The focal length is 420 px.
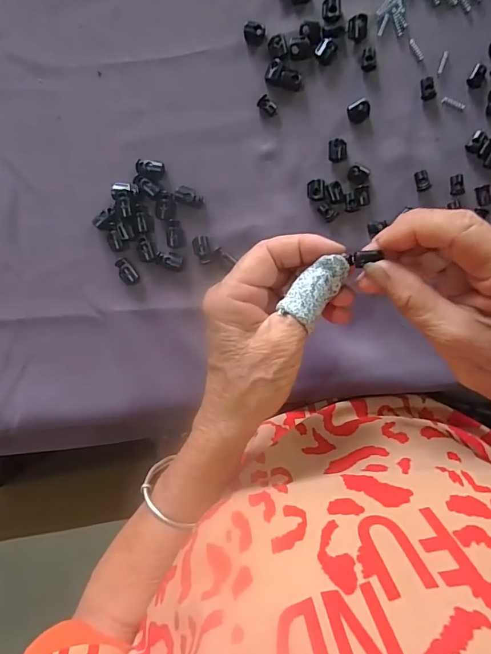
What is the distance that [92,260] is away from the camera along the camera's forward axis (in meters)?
0.326

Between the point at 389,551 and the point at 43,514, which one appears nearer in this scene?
the point at 389,551

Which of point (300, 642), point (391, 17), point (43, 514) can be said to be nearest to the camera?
point (300, 642)

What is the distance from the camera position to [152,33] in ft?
1.019

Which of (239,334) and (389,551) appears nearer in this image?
(389,551)

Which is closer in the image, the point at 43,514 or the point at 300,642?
the point at 300,642

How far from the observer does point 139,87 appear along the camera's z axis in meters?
0.314

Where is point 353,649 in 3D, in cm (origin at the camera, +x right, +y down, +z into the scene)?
(4.1, 12.3, 16.1)

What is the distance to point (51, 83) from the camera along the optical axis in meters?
0.315

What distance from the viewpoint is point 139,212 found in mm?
319

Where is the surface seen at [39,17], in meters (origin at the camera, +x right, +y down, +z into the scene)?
(-0.152, -0.228, 0.309)

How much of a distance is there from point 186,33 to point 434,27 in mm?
176

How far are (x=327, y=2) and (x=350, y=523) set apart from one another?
337mm

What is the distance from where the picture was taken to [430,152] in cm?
30.4

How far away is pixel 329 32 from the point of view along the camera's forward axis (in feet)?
0.975

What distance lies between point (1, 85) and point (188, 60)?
0.142m

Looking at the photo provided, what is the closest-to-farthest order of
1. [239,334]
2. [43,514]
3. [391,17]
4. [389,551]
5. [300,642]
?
[300,642] < [389,551] < [239,334] < [391,17] < [43,514]

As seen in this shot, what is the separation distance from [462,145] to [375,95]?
7.2 centimetres

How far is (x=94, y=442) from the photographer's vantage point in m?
0.374

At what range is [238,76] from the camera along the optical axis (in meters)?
0.308

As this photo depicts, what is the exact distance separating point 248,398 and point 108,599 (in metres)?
0.158

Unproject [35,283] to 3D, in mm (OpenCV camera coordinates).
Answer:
(-164, -34, 327)

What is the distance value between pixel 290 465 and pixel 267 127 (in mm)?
241
